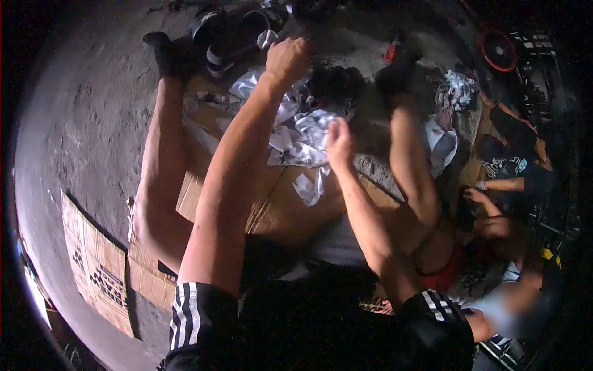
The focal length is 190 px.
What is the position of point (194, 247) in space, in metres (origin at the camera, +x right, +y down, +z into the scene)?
(-0.123, 0.068, 0.185)

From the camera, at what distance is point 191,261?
176 millimetres

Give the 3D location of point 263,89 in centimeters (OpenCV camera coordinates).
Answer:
(-5.8, -15.0, 25.9)

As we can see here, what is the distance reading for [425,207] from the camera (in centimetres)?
48.6

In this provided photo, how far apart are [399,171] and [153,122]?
0.690 m

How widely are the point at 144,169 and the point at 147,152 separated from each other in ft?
0.135

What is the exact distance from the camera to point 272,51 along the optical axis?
297 millimetres

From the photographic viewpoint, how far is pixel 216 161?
8.74 inches

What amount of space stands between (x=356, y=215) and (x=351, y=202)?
35 millimetres

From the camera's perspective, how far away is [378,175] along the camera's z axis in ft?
1.956

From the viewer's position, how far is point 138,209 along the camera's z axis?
32.0 centimetres

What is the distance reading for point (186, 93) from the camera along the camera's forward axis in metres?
0.414

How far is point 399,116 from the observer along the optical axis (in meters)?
0.508

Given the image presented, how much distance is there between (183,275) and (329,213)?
0.426 metres

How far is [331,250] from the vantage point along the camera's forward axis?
0.512 meters

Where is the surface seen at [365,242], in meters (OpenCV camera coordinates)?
(0.145, 0.124, 0.405)
